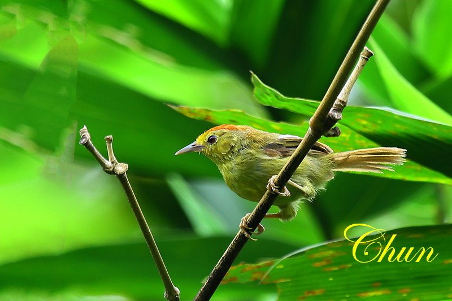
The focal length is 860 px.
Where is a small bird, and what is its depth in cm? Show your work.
Location: (271, 156)
Opposite edges: (176, 155), (401, 163)
Apparent size = √((401 − 176)² + (163 − 155)²) = 225 px
Physical size ≈ 11.5 cm
Depth = focal length × physical size ÷ apparent size = 860 × 11.5 ÷ 225 = 44.0 cm
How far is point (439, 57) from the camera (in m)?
0.542
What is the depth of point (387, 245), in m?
0.365
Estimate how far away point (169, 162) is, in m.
0.524
